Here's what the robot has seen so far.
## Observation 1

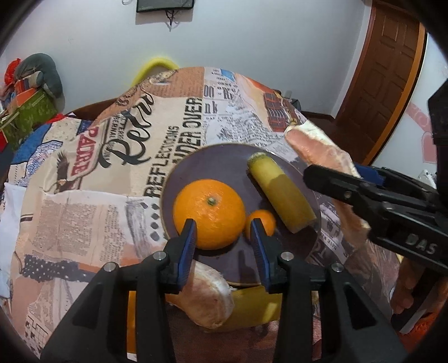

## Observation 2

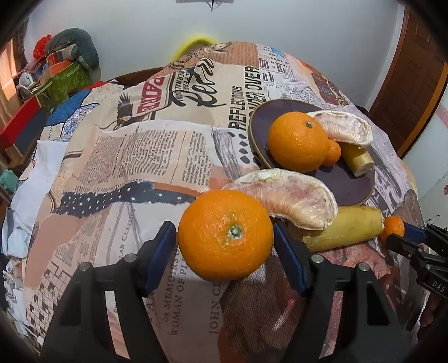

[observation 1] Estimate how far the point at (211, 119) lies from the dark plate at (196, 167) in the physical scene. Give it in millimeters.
Straight line: 206 mm.
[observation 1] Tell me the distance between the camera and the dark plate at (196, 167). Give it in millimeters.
Somewhere near 219 mm.
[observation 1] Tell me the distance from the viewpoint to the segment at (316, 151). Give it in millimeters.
123 mm.
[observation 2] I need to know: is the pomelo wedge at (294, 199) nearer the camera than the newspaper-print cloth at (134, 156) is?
Yes
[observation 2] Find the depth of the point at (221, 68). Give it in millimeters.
Roughly 391 mm from the viewpoint.
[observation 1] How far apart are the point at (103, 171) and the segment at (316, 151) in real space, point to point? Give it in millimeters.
I'd say 260 mm.
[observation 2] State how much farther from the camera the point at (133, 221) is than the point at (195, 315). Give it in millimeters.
By about 35 mm.
